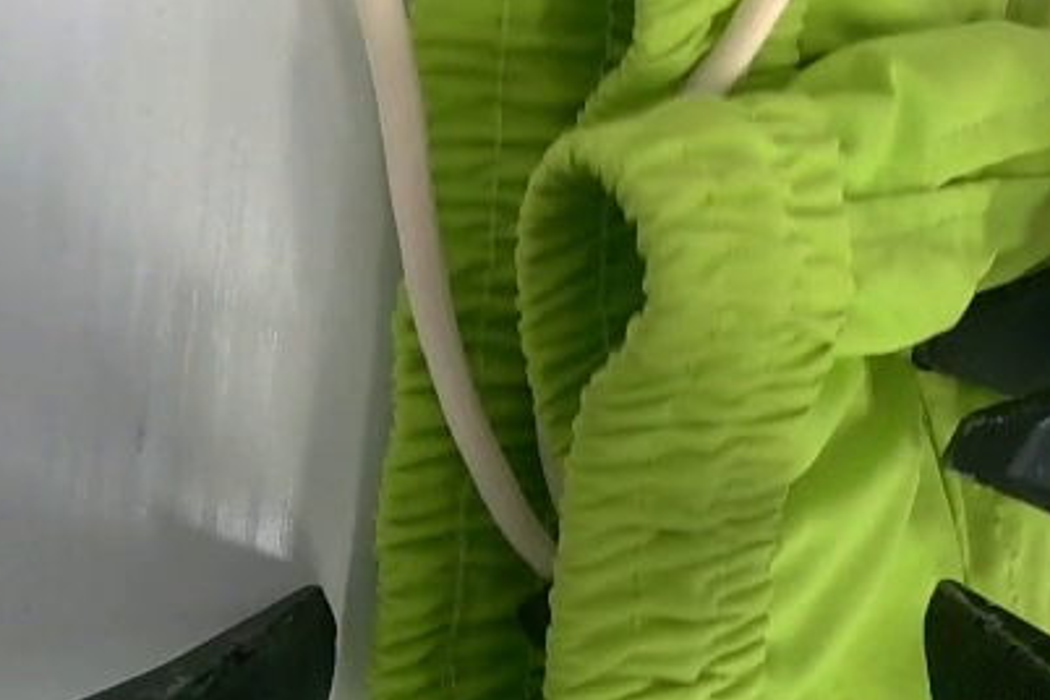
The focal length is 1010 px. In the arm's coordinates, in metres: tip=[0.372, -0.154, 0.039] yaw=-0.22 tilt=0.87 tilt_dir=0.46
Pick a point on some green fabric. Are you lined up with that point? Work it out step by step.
Green fabric: pixel (1030, 48)
Spot straight below the gripper: (608, 582)
Error right in the picture ≈ 0.068 m
Error up in the picture ≈ 0.074 m
Picture right, in the arm's axes = (cos(yaw), sin(yaw)) = (cos(-0.22), sin(-0.22)) = (0.976, -0.218)
Picture up, in the arm's axes = (-sin(yaw), cos(yaw)) = (0.218, 0.976)
Move = error right · picture right + error up · picture up = 0.068 · (0.976, -0.218) + 0.074 · (0.218, 0.976) = (0.082, 0.057) m
New position = tip + move = (0.372, -0.154) + (0.082, 0.057) = (0.454, -0.097) m
Distance to move = √(0.082² + 0.057²) = 0.100 m
Lined up (within 0.02 m)? 0.100 ≥ 0.02, so no
